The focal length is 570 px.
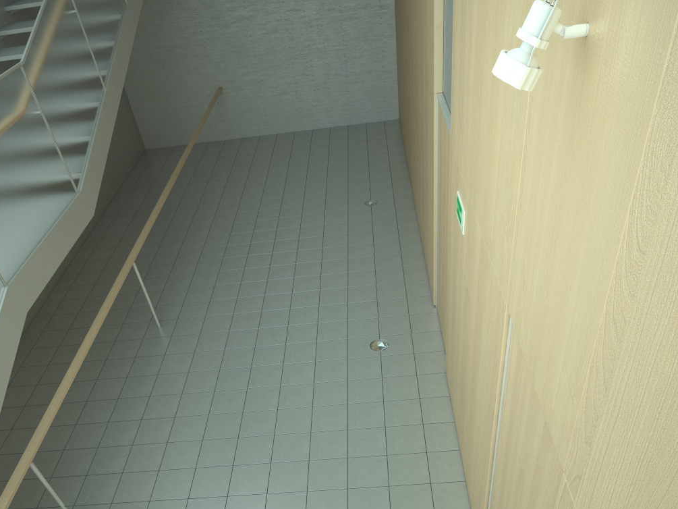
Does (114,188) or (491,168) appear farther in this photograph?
(114,188)

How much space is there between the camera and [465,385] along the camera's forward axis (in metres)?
3.96

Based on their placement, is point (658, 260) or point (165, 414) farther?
point (165, 414)

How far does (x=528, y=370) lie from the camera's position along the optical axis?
2297 millimetres

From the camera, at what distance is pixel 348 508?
13.1ft

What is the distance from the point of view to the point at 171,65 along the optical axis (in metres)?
11.0

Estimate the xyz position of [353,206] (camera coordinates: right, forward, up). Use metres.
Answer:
(0.20, 8.52, 0.63)

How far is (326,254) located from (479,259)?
14.1 feet

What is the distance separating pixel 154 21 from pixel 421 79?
608 cm

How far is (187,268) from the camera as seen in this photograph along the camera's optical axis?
7.55m

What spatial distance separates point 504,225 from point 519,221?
0.92 feet

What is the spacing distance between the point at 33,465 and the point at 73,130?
3.12m

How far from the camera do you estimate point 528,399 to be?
7.54 feet

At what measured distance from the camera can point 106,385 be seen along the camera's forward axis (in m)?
5.66

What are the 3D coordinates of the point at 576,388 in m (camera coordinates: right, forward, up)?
(0.69, 1.62, -0.37)

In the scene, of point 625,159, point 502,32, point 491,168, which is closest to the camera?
point 625,159

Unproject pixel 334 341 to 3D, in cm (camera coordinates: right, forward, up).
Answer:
(-5, 585, -87)

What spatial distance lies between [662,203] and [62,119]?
533 cm

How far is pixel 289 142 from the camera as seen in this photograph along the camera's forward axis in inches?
434

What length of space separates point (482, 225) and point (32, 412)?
15.4 ft

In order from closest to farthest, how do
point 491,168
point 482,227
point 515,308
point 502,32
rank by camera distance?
point 515,308 → point 502,32 → point 491,168 → point 482,227

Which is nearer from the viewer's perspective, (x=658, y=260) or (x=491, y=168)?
(x=658, y=260)

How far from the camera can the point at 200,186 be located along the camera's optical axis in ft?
32.2
